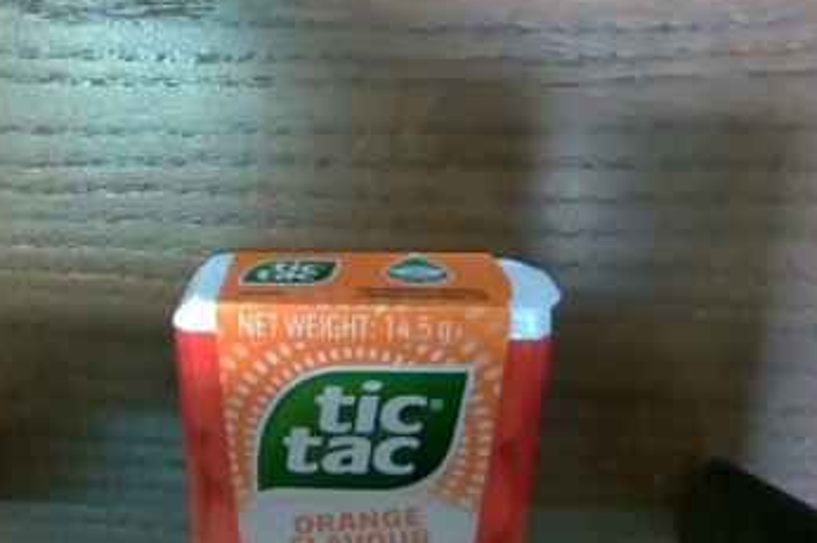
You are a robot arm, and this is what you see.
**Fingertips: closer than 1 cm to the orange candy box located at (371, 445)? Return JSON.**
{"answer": false}

